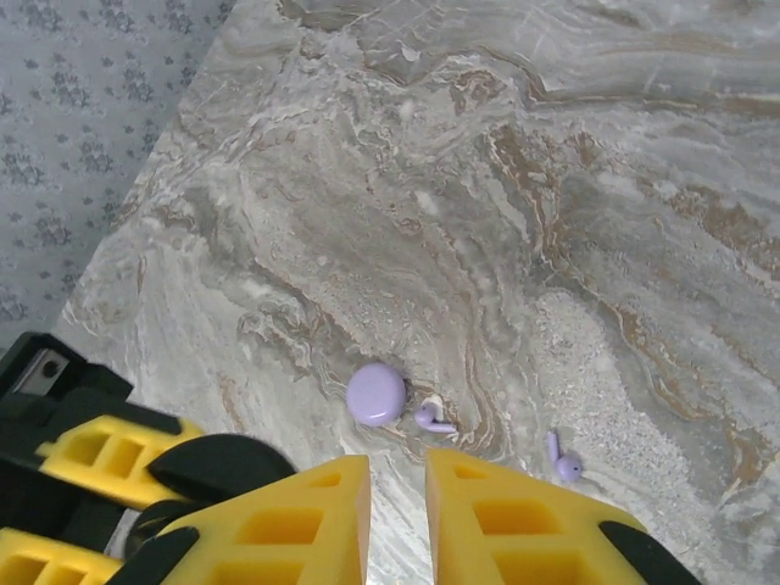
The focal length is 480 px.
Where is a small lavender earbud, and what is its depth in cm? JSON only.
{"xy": [567, 466], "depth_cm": 30.6}
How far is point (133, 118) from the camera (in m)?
0.670
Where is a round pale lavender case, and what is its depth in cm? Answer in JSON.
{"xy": [374, 389], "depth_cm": 37.2}
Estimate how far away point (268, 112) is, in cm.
56.4
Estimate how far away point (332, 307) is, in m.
0.438
